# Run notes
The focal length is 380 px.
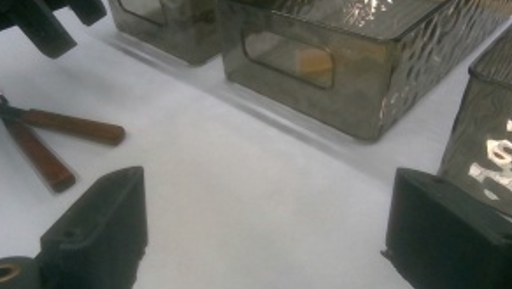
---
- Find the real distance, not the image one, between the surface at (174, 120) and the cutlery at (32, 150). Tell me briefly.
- Best guess: 10.9 centimeters.
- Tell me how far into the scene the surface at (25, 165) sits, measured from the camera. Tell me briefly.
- Looks like 27.5 centimeters.
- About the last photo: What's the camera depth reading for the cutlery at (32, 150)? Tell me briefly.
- Roughly 27.7 centimeters from the viewpoint.
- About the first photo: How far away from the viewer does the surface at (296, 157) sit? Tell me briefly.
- Depth: 26.5 centimeters.
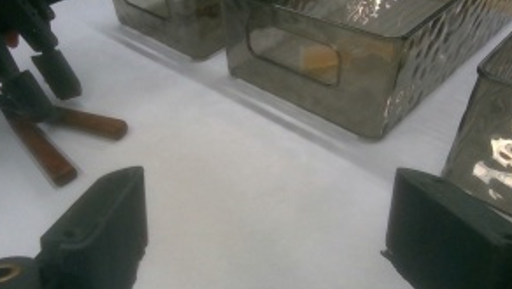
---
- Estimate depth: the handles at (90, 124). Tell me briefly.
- Looks like 28.7 centimeters.
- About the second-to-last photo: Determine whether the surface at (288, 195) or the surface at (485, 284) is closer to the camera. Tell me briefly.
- Closer: the surface at (485, 284)
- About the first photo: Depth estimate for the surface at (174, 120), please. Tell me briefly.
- Approximately 30.6 centimeters.
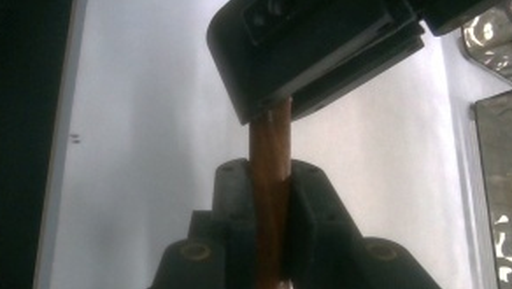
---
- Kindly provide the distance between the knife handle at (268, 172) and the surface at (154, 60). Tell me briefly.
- Estimated: 6.6 centimeters.
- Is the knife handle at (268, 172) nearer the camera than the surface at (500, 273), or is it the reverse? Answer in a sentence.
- That's the knife handle at (268, 172).
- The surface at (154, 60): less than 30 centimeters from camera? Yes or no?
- Yes.
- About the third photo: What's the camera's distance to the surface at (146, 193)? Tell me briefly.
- About 11.7 centimeters.
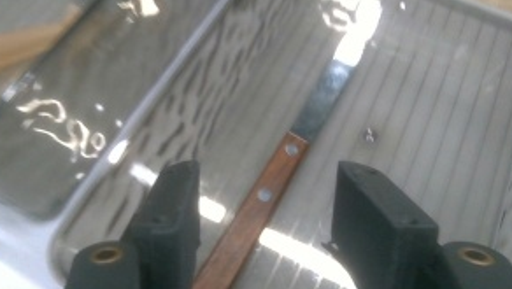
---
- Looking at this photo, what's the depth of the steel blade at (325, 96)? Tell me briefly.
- About 22.1 centimeters.
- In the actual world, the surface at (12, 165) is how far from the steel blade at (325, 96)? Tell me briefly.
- 15.9 centimeters or so.
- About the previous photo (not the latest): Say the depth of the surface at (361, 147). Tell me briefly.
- Somewhere near 18.8 centimeters.
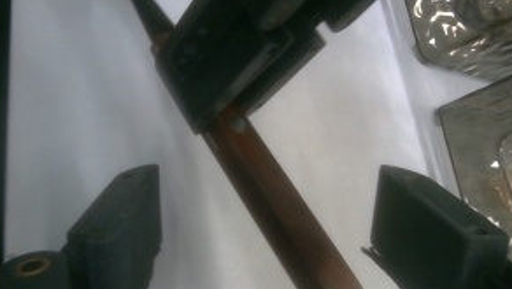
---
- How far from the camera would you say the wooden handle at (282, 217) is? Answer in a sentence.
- I'd estimate 10.5 centimeters.
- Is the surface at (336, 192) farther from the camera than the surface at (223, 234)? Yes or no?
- Yes.
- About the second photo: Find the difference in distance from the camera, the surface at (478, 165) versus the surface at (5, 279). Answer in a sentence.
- The gap is 15.4 centimeters.
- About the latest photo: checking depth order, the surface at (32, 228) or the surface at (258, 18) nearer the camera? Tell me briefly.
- Looks like the surface at (258, 18).
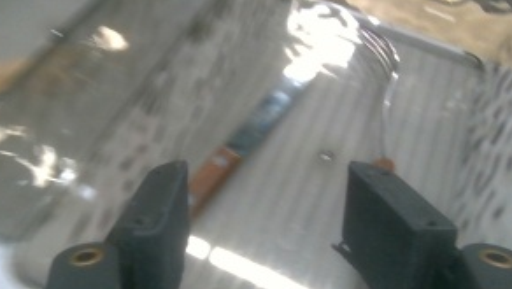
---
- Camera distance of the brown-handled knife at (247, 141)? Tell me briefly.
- 22.4 centimeters.
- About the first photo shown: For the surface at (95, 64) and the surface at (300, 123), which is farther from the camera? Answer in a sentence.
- The surface at (95, 64) is farther.
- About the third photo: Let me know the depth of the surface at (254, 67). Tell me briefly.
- Estimated at 7.4 centimeters.
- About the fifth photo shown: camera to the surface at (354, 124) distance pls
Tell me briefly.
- 21.4 centimeters or so.
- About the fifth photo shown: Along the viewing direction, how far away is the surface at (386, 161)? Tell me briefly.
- 22.0 centimeters from the camera.
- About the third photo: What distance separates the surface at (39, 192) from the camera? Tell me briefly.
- 10.4 centimeters.
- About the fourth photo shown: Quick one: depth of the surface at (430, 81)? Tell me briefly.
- About 23.2 centimeters from the camera.
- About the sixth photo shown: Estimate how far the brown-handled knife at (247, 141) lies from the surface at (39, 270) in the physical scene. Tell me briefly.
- roughly 12.8 centimeters
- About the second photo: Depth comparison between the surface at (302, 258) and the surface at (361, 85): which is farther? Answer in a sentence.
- I'd go with the surface at (361, 85).
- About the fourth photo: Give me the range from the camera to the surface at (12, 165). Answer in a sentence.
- It's 13.4 centimeters away.
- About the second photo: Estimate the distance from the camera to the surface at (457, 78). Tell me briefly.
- About 32.0 centimeters from the camera.
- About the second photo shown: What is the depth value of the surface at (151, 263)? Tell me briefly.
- 20.3 centimeters from the camera.
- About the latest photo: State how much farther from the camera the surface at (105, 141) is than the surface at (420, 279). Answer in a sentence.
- That's about 14.1 centimeters.
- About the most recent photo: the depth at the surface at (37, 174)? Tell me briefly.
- 17.0 centimeters.
